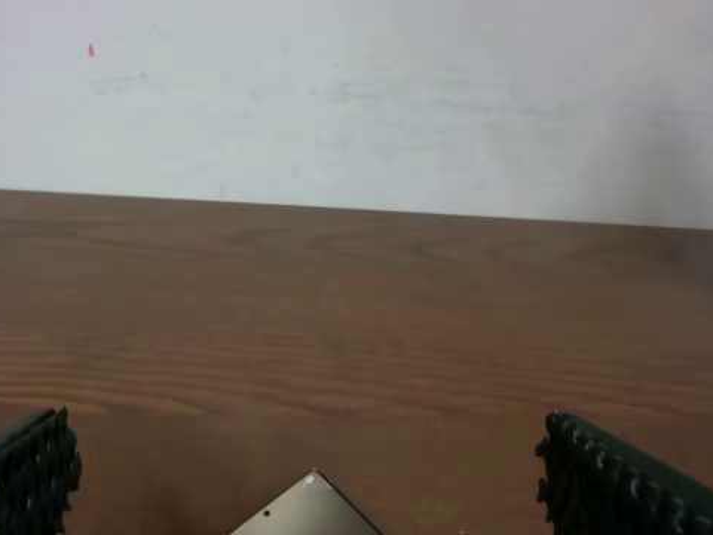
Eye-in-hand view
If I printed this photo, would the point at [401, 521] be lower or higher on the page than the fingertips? lower
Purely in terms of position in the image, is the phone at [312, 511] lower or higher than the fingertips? lower
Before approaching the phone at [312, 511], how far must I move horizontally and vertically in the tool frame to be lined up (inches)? left: 0.1 inches, then down: 6.1 inches
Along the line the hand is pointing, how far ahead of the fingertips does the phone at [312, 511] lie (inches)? approximately 4.0 inches
